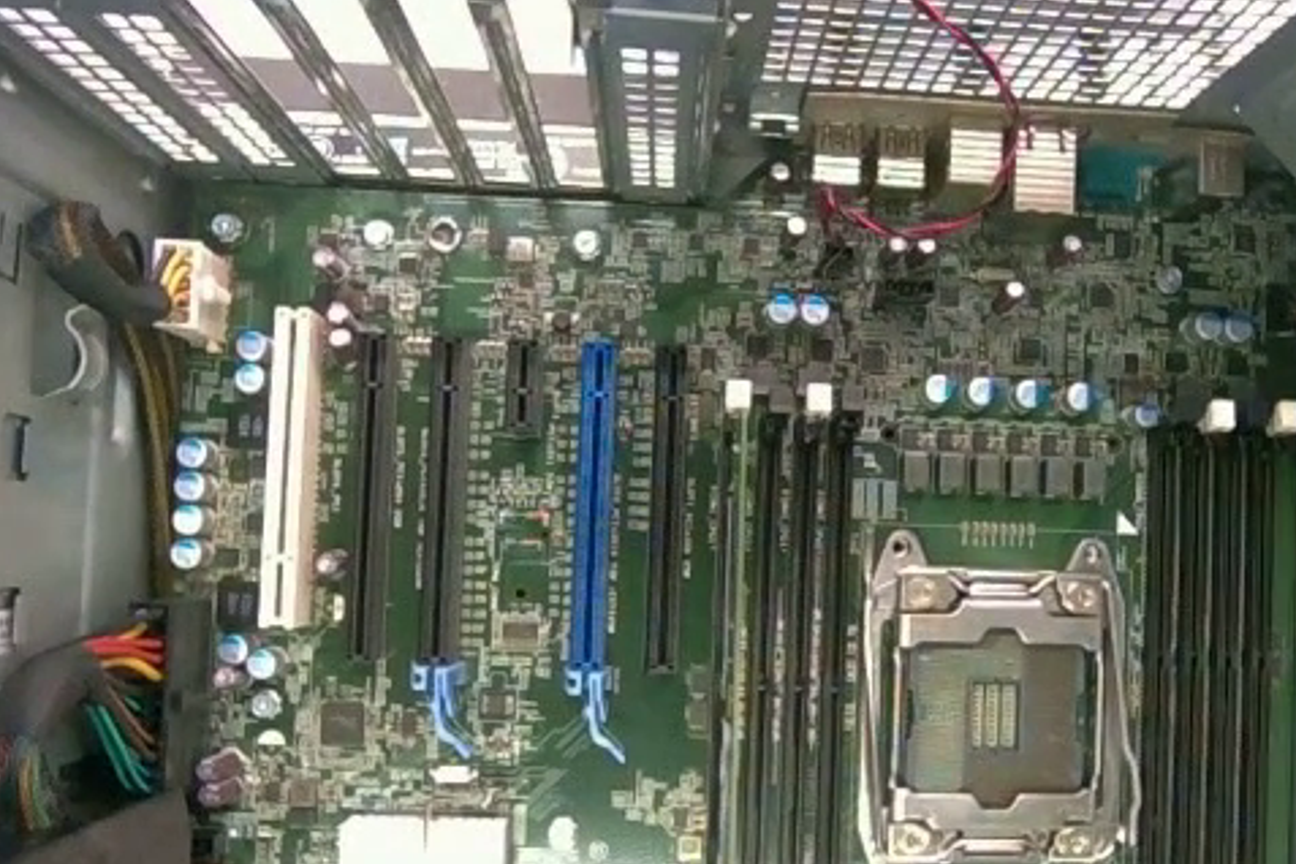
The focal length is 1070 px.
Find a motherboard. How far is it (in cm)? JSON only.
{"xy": [639, 547], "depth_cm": 30.4}
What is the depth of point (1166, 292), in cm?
31.7
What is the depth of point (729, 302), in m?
0.31
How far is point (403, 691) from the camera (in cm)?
29.9
